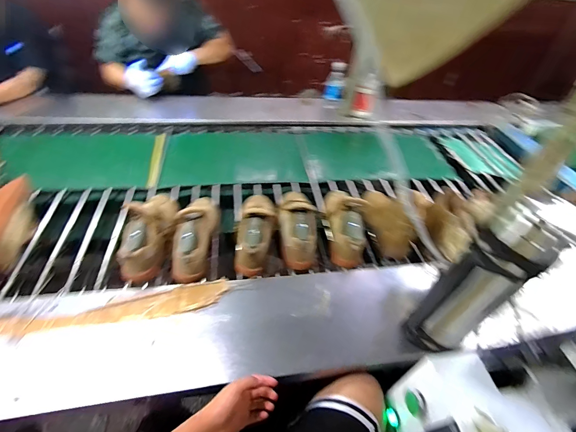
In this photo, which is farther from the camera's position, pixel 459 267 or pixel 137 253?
pixel 137 253

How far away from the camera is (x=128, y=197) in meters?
1.001

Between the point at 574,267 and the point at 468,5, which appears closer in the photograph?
the point at 468,5

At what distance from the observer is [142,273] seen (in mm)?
779

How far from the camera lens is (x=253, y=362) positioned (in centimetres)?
65.2

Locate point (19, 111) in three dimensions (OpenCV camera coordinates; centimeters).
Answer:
(-119.4, -46.3, 133.7)

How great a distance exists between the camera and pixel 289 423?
62.6cm

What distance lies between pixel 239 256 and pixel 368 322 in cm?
37.0

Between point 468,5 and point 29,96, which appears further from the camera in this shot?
point 29,96

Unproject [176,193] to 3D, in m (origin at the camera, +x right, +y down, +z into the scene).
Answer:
(-0.383, -0.077, 1.034)

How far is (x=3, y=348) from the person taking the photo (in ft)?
2.038

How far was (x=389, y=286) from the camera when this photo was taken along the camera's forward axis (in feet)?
2.490

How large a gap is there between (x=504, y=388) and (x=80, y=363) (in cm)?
78.7

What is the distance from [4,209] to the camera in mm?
806

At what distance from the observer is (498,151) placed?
57.62 inches

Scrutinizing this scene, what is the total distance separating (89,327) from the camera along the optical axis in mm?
656

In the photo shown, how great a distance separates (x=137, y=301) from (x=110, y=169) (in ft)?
2.363

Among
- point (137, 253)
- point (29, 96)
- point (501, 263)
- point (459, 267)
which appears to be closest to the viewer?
point (501, 263)

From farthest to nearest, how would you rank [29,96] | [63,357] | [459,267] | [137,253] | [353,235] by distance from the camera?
[29,96], [353,235], [137,253], [63,357], [459,267]

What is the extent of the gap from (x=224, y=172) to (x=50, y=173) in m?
0.634

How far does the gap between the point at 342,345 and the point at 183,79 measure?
54.71 inches

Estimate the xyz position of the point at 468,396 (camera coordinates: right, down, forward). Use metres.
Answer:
(0.292, 0.291, 0.486)

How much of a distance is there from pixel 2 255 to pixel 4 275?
0.184 ft
